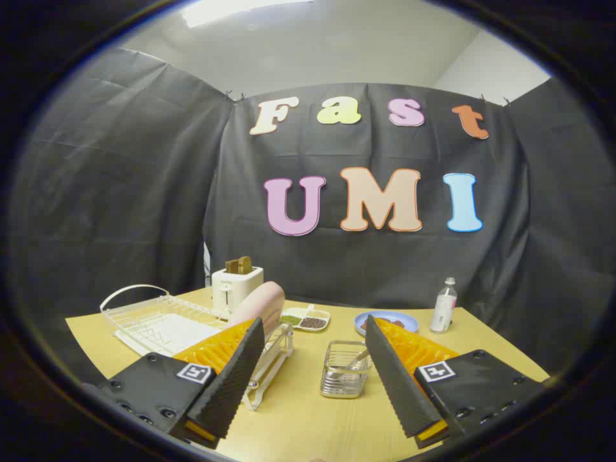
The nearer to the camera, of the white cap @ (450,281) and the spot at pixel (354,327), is the white cap @ (450,281).
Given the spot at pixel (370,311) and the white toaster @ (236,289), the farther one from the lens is the spot at pixel (370,311).
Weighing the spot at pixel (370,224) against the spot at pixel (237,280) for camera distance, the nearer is the spot at pixel (237,280).
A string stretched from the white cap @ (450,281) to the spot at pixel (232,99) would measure 166 cm.
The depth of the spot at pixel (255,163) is 106 cm.
